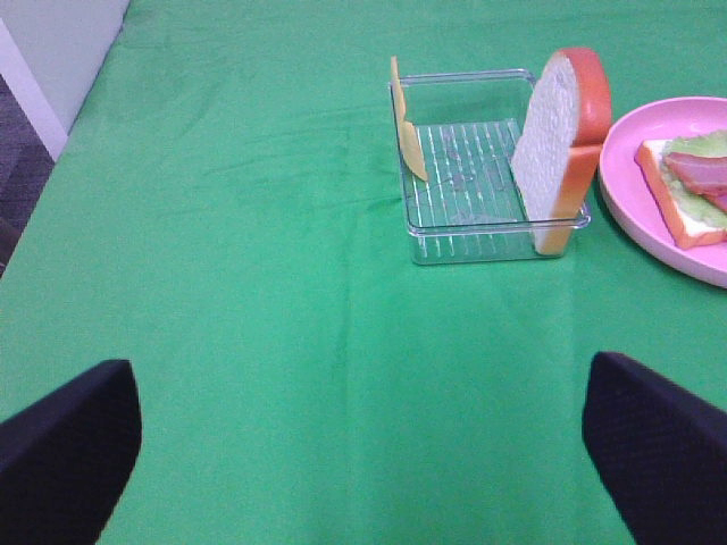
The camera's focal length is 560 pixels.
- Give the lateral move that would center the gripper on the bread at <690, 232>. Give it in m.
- Right 0.253 m
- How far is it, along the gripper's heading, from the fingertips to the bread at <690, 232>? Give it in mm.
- 300 mm
